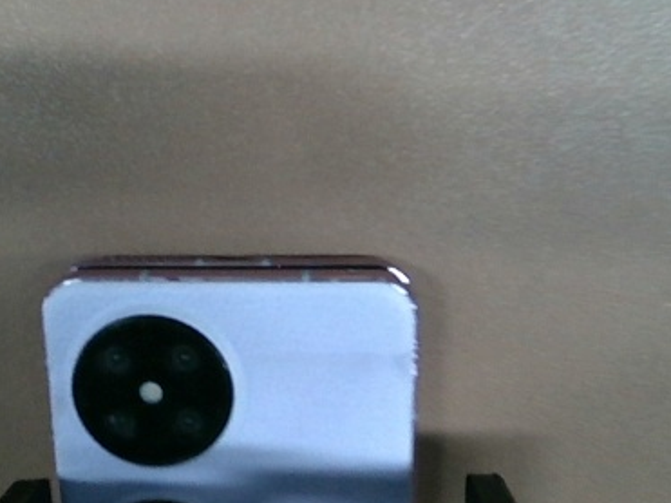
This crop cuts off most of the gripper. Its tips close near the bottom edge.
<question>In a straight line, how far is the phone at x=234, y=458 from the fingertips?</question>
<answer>Looks like 3.6 centimeters.</answer>
